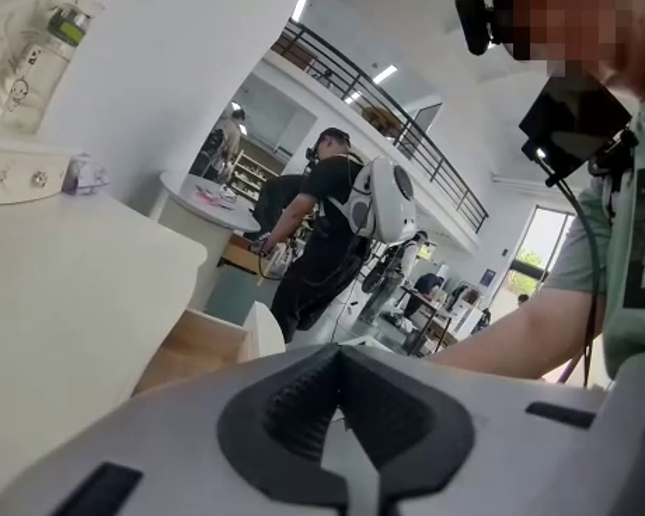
the spot at (512,316)/the spot at (485,117) closer to camera	spot at (512,316)
depth reading for the spot at (373,128) (m)	3.39
closest to lens, the spot at (481,132) or the spot at (480,199)	spot at (481,132)
the spot at (247,349) distance from viewpoint (m)	0.36
the spot at (529,272) camera range (m)	4.04
range the spot at (529,272) to the spot at (373,128) (m)	5.18
